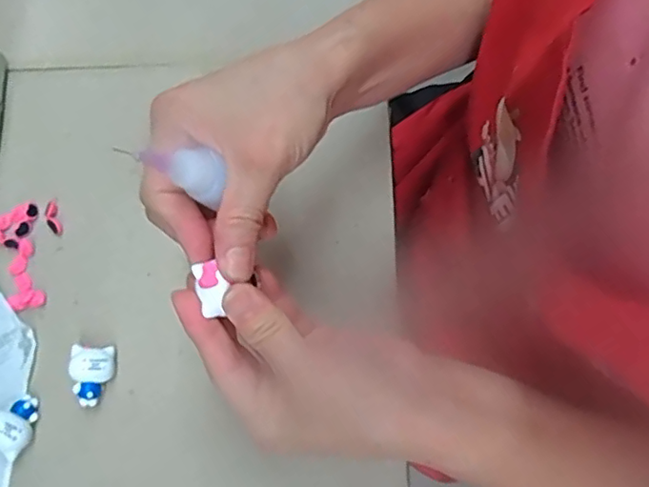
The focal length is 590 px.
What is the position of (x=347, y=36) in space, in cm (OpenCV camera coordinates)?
(1.1, -10.0, 28.4)

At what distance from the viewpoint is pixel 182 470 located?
0.362 meters

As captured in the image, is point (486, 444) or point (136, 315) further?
point (136, 315)

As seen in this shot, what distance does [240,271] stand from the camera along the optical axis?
26.2 centimetres

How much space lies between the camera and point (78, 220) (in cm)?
39.0

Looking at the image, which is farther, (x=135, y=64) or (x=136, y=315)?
(x=135, y=64)

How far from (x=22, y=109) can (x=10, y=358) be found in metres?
0.173

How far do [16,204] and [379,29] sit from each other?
26.6 cm

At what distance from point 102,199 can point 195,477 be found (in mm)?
193

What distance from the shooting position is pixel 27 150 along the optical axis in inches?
15.70

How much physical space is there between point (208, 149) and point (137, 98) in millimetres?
188

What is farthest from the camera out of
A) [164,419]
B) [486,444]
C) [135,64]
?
[135,64]

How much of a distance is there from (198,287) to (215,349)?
29mm

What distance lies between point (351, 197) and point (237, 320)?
141mm

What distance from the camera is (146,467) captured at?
0.359m

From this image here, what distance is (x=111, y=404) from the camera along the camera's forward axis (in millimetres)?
365

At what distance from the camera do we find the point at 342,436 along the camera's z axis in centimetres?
25.2

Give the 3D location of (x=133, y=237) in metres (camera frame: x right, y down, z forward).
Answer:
(-0.129, -0.004, 0.392)

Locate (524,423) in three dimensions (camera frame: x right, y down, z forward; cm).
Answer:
(9.3, 8.4, 27.4)

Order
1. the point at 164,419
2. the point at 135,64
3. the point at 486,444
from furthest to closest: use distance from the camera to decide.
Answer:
the point at 135,64 → the point at 164,419 → the point at 486,444

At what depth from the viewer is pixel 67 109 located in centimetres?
41.0

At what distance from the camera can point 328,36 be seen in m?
0.284
